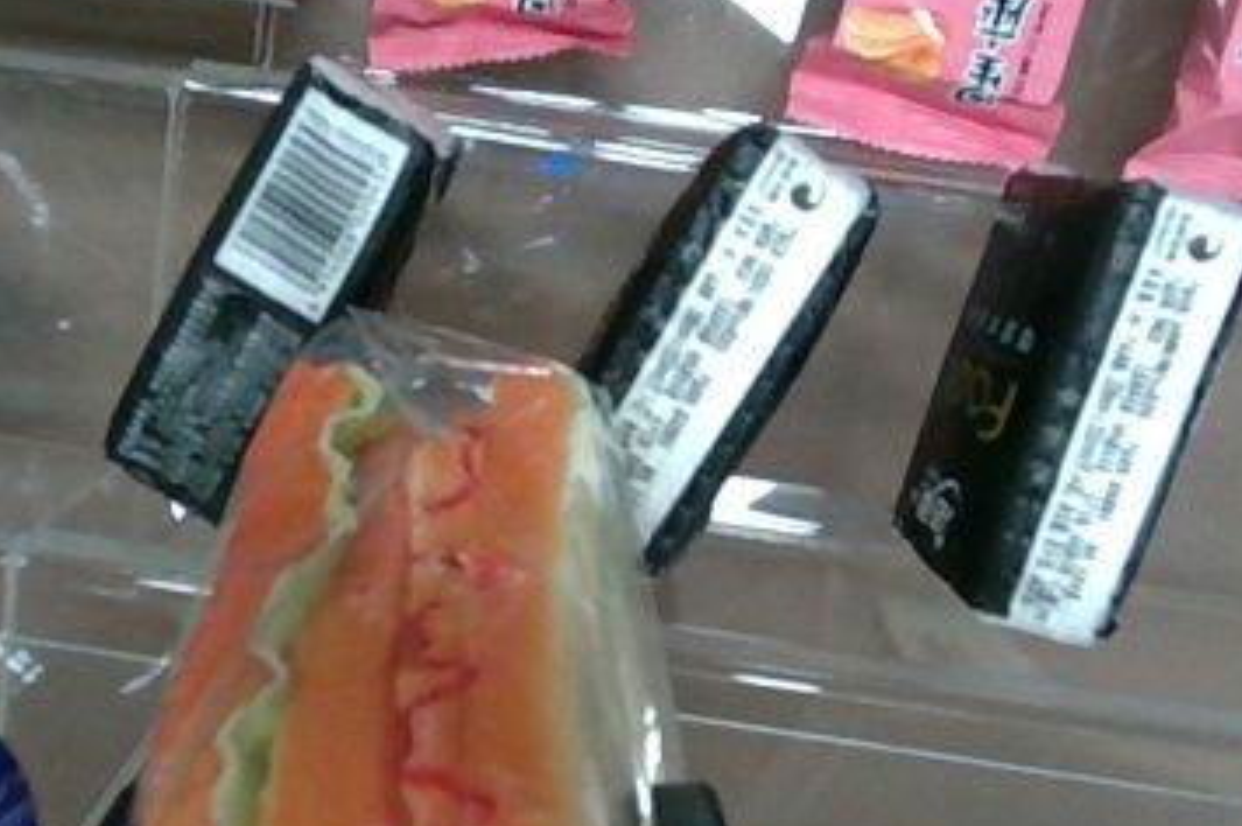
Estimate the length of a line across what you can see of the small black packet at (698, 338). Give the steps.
True size ≈ 3.1 cm
Endpoints: (620, 290), (784, 391)
Size in pixels = √((784 - 620)² + (391 - 290)²) = 193 px
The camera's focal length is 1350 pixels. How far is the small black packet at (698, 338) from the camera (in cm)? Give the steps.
Distance from the camera = focal length × true size / size in pixels = 1350 × 3.1 / 193 = 21.7 cm
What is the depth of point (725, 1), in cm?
34.0
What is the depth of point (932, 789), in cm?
36.8
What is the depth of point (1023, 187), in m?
0.244
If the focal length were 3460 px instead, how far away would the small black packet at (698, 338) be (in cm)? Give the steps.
Distance from the camera = focal length × true size / size in pixels = 3460 × 3.1 / 193 = 55.6 cm
